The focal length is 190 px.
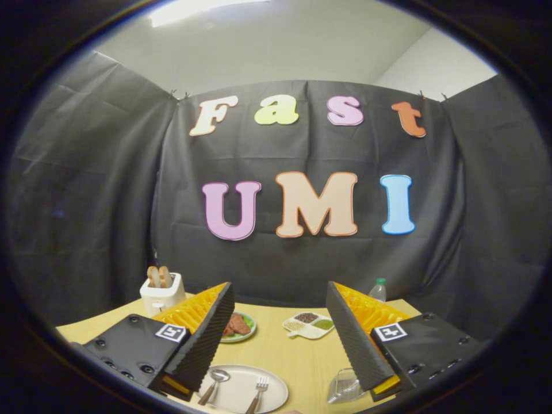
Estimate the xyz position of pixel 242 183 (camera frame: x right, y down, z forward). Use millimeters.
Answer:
(-163, -132, 894)

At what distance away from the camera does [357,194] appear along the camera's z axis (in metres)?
0.794

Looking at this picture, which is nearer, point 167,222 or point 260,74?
point 167,222

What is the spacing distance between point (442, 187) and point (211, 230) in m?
1.229

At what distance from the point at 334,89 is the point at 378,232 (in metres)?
0.993

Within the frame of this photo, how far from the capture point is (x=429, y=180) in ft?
2.401

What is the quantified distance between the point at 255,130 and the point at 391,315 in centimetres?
103.6

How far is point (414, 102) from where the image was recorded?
0.814m

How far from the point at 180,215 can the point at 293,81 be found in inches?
46.11

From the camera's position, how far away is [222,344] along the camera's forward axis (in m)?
0.406

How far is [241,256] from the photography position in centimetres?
84.5

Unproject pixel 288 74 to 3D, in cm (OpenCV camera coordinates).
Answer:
(8.4, -124.0, 116.0)

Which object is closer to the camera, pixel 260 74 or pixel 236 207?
pixel 236 207

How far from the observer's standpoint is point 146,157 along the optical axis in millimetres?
937

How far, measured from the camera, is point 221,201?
894 mm

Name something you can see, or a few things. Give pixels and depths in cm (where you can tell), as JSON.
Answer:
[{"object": "toaster", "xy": [161, 293], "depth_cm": 44.3}, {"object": "fork", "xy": [260, 387]}, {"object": "metal spoon", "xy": [218, 377]}, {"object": "white round plate", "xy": [236, 394]}, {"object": "wire cutlery holder", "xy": [345, 388]}, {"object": "green dish", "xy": [240, 328], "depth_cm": 48.7}]

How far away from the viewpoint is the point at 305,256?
31.28 inches
